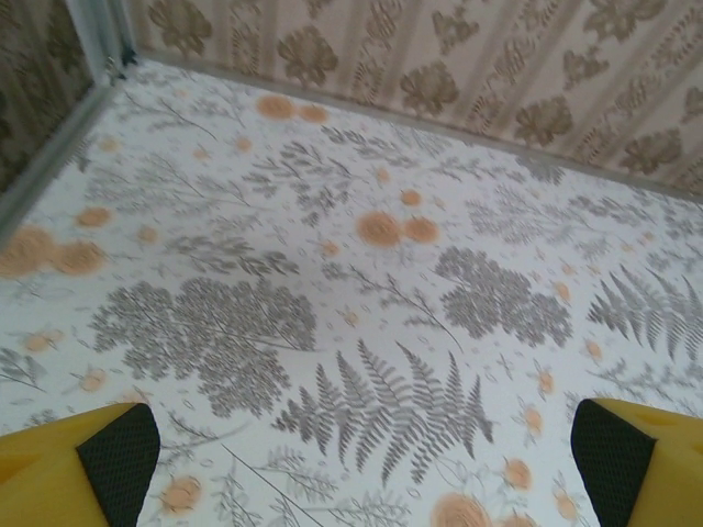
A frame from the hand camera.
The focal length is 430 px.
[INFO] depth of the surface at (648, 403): 349mm
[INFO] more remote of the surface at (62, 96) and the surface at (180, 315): the surface at (62, 96)
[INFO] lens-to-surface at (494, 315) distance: 366mm
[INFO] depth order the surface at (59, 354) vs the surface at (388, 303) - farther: the surface at (388, 303)
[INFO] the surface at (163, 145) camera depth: 396mm
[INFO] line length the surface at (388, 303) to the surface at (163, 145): 255mm
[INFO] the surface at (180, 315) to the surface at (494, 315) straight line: 253mm
